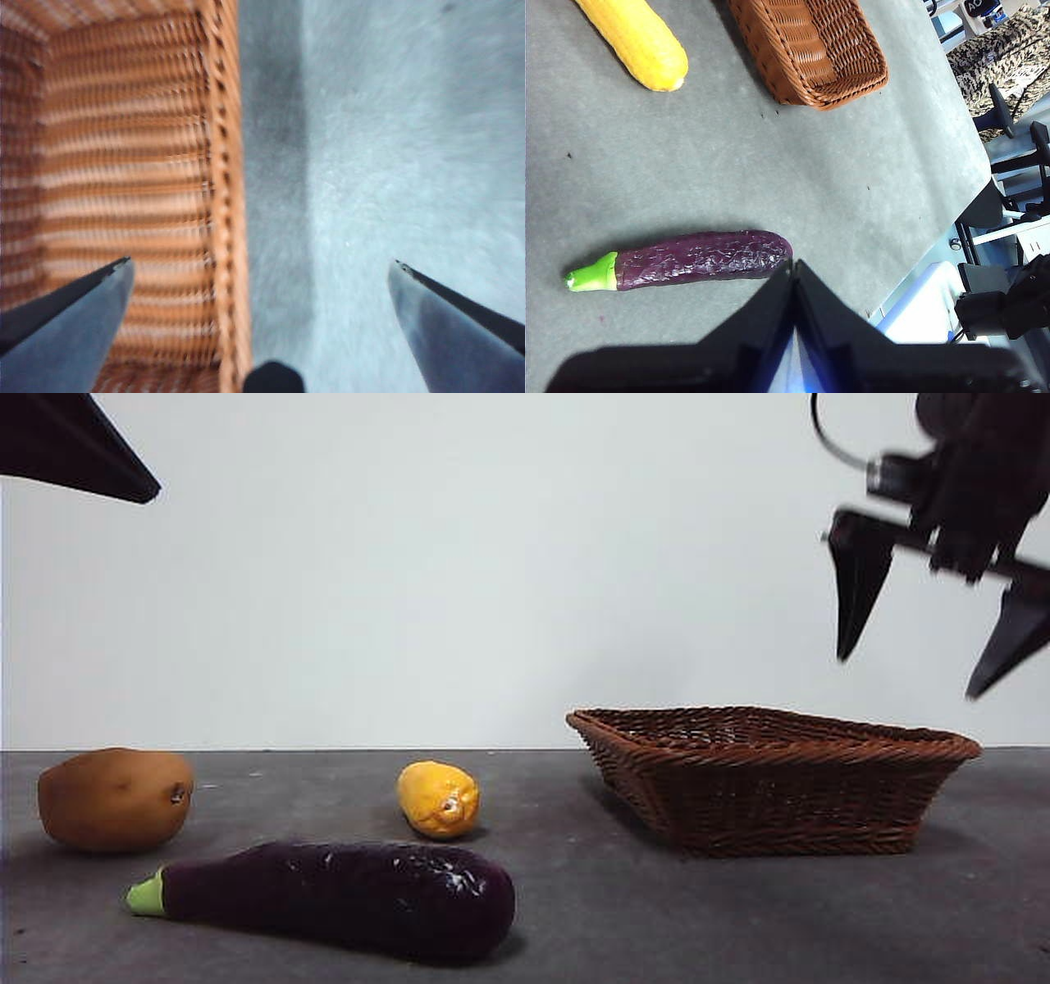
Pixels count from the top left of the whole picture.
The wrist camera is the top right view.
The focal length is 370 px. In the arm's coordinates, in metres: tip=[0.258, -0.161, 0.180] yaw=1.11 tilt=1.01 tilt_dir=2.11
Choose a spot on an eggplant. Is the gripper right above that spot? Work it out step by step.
Eggplant: pixel (701, 259)
Where the gripper would land: (629, 320)
Offset right in the picture ≈ 0.030 m
Offset up in the picture ≈ 0.039 m
Picture right, in the arm's axes = (cos(yaw), sin(yaw)) = (cos(1.11), sin(1.11)) = (0.445, 0.896)
Picture up, in the arm's axes = (-sin(yaw), cos(yaw)) = (-0.896, 0.445)
Move = offset right × picture right + offset up × picture up = 0.030 × (0.445, 0.896) + 0.039 × (-0.896, 0.445) = (-0.022, 0.044) m
Goal = tip + move = (0.258, -0.161) + (-0.022, 0.044) = (0.236, -0.117) m
Length of the move = √((-0.022)² + 0.044²) = 0.049 m
Lined up (within 0.02 m)? 0.049 ≥ 0.02, so no
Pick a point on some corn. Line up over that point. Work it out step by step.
Corn: pixel (641, 42)
Where the gripper would land: (629, 320)
Offset right in the picture ≈ -0.040 m (as if seen from straight overhead; perspective puts the point's pixel right of the landing spot)
Offset up in the picture ≈ 0.189 m
Picture right, in the arm's axes = (cos(yaw), sin(yaw)) = (cos(1.11), sin(1.11)) = (0.445, 0.896)
Picture up, in the arm's axes = (-sin(yaw), cos(yaw)) = (-0.896, 0.445)
Move = offset right × picture right + offset up × picture up = -0.040 × (0.445, 0.896) + 0.189 × (-0.896, 0.445) = (-0.187, 0.048) m
Goal = tip + move = (0.258, -0.161) + (-0.187, 0.048) = (0.071, -0.113) m
Length of the move = √((-0.187)² + 0.048²) = 0.193 m
Lined up before moving (within 0.02 m)? 0.193 ≥ 0.02, so no
